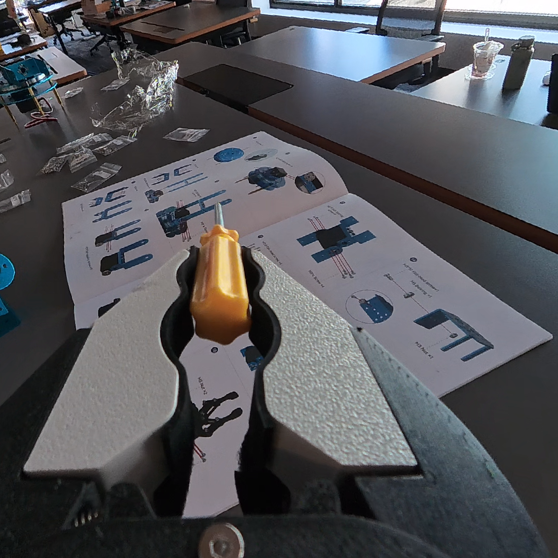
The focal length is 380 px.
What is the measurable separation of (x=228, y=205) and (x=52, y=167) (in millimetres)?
336

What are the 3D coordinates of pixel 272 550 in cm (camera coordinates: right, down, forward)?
(-0.1, 3.6, 5.0)

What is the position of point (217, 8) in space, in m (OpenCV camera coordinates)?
(-0.538, -2.247, 3.145)

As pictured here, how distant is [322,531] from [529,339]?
0.254 m

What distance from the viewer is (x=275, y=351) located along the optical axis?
0.089 m

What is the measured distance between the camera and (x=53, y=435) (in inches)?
2.49

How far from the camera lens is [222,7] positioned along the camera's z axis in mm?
3170

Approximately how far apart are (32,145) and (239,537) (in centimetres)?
74.3

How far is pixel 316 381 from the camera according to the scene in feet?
0.267

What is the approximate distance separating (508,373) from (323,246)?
159mm

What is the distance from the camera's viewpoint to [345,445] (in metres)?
0.069

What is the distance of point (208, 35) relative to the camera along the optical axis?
277.7cm

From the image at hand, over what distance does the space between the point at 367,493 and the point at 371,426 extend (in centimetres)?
1.3

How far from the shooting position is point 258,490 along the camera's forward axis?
0.660 feet

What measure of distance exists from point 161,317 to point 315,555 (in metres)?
0.062

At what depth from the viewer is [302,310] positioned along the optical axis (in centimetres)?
10.2

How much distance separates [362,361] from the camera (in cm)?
8.8

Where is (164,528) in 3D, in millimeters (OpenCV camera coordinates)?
(-16, 35, 50)
